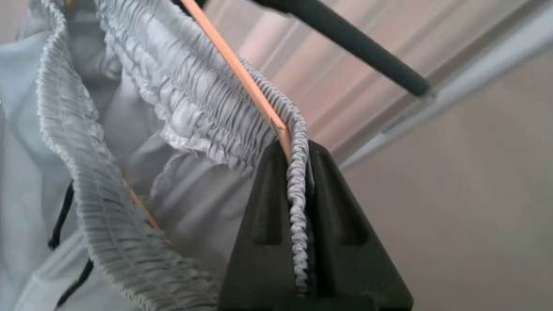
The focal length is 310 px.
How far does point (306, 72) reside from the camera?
118.5 cm

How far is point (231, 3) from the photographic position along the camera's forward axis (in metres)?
0.95

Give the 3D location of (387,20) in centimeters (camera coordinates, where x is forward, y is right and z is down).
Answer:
(108.6, 39.2, -47.9)

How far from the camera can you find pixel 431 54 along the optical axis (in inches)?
48.42

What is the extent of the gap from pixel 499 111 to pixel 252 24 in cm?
85.4

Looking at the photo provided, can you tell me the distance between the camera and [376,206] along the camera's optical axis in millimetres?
1152

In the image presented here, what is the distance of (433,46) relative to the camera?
3.945 feet

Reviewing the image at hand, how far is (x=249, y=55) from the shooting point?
110.7cm

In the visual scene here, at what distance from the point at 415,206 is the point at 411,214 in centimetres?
3.1

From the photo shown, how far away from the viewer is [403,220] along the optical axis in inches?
42.30

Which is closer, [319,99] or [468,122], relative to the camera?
[468,122]

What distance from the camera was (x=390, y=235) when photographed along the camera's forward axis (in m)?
1.09

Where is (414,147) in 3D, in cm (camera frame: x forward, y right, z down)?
(111.7, 50.1, -2.9)

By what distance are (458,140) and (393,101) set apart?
0.39 metres

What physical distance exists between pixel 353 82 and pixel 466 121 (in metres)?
0.47

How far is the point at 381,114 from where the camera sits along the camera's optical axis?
4.602 feet

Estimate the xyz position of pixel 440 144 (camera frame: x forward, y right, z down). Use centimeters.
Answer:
(106.0, 56.3, -3.7)

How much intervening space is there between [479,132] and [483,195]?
20.5 centimetres

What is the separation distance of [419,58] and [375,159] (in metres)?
0.45

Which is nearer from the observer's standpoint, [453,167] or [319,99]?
[453,167]
